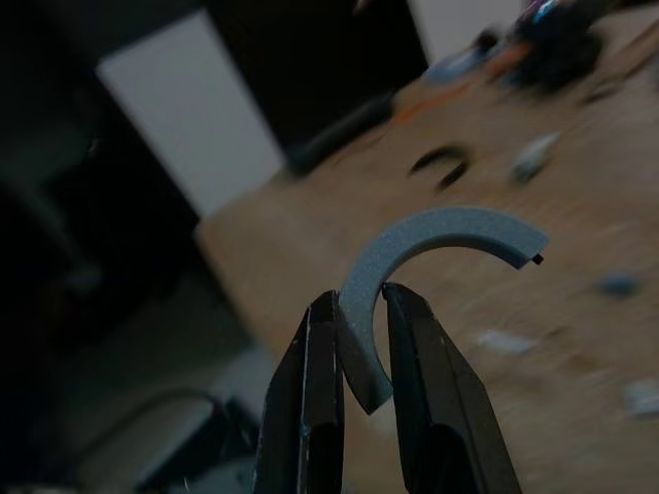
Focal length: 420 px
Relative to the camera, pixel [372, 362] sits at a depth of 9.8 cm.
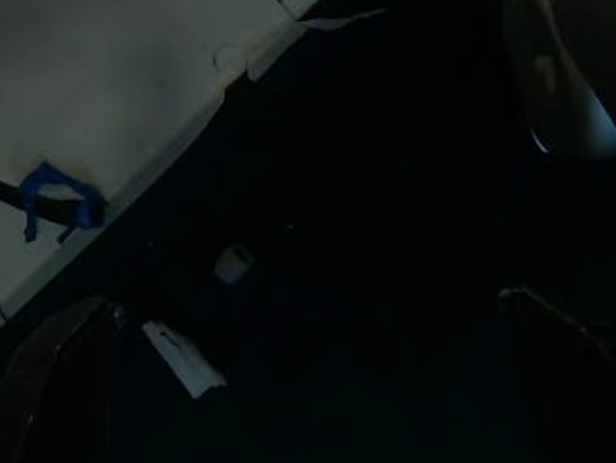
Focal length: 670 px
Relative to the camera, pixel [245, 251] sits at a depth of 57.7 cm.
